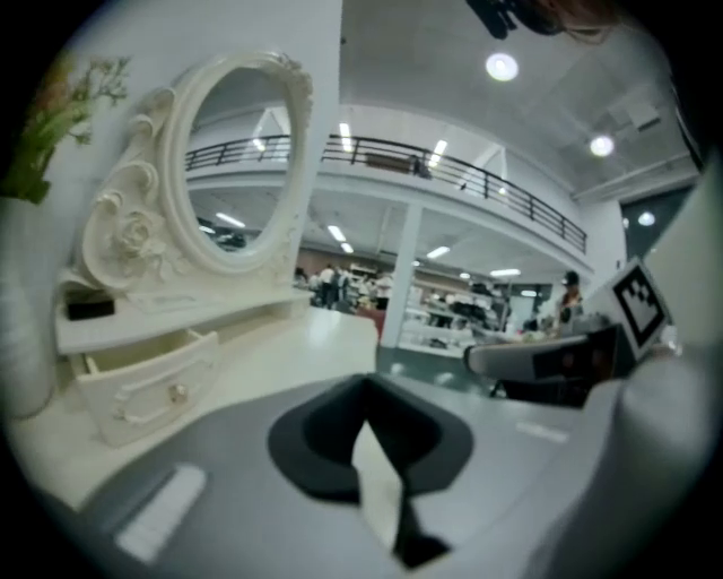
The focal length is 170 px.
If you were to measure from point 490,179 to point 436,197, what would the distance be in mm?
1496

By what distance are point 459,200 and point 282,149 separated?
11.742 feet

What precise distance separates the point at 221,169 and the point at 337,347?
14.694ft

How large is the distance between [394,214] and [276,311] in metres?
3.069

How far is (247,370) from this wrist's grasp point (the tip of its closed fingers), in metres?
0.253

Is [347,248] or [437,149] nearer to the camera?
[437,149]

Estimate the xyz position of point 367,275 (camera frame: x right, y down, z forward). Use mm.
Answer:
(159, -445, 5121)

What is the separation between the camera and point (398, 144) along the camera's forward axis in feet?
8.539

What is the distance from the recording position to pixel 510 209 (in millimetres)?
2394

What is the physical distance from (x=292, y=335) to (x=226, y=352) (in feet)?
0.608

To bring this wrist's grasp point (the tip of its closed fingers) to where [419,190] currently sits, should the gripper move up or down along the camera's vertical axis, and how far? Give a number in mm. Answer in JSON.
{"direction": "up", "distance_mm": 1697}

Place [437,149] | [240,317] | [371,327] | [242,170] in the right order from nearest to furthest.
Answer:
1. [240,317]
2. [371,327]
3. [242,170]
4. [437,149]

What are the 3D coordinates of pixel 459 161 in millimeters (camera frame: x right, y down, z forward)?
(1869, -2496, 2573)

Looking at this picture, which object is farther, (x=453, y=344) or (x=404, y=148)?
(x=453, y=344)

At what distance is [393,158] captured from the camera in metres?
2.626

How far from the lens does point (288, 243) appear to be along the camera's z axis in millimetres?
626

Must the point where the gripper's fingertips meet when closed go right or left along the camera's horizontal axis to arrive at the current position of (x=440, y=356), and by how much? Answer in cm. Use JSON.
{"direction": "right", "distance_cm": 129.1}

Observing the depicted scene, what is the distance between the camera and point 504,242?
9.129 feet

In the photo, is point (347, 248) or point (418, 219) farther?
point (347, 248)

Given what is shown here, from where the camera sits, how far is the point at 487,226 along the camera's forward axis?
250.4cm

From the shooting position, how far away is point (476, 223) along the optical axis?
8.260 feet

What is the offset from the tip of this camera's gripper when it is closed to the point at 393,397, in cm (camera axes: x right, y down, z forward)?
(0.7, -0.2, -3.6)

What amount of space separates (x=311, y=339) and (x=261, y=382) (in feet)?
0.723

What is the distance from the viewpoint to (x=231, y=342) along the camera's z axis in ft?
0.996

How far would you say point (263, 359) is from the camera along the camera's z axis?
0.946 feet

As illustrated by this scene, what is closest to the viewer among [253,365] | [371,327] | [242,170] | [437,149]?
[253,365]

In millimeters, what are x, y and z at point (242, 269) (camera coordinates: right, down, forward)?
(-322, -55, 401)
